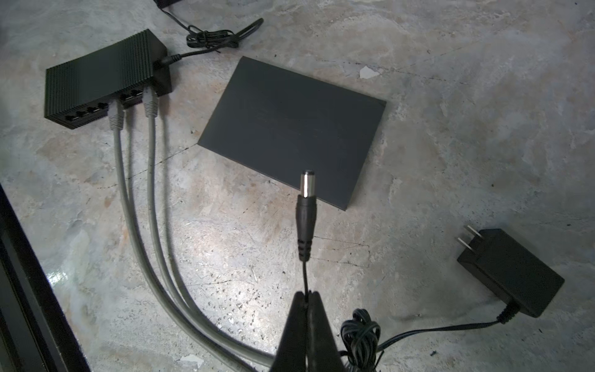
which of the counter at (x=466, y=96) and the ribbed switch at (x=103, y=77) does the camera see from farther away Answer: the ribbed switch
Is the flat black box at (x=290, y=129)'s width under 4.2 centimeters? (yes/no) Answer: No
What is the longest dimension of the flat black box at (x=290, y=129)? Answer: Looks like 15.9 centimeters.
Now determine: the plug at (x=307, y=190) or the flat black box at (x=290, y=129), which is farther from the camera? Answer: The flat black box is more distant.
